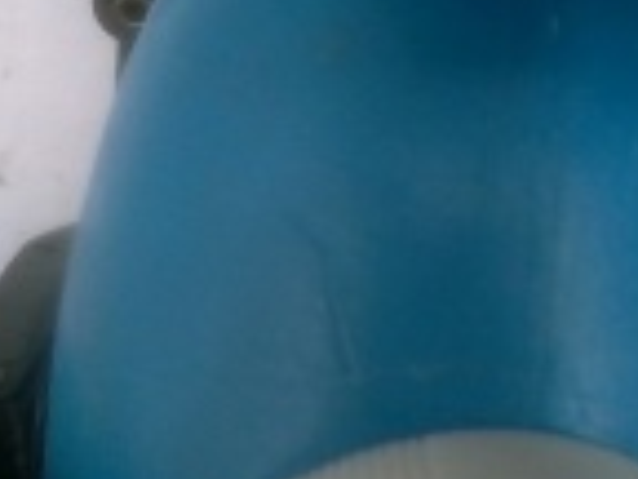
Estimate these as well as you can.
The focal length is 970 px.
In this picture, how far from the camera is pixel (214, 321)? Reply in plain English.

The estimated depth of pixel (214, 321) from the camera is 68 millimeters.

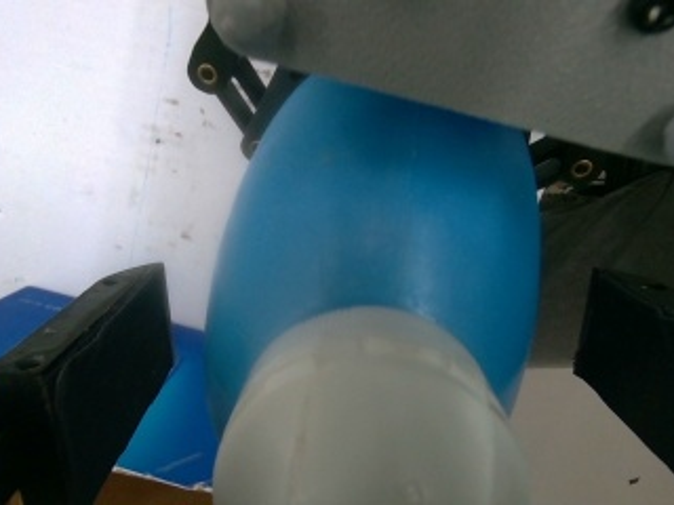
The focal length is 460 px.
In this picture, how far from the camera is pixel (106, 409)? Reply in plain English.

The estimated depth of pixel (106, 409) from the camera is 88 millimeters.

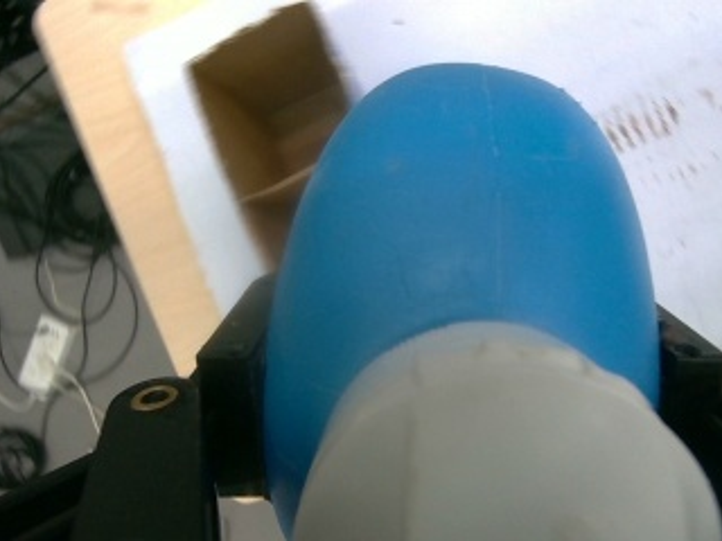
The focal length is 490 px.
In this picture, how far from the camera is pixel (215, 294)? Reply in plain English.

The estimated depth of pixel (215, 294) from the camera is 534 millimeters.

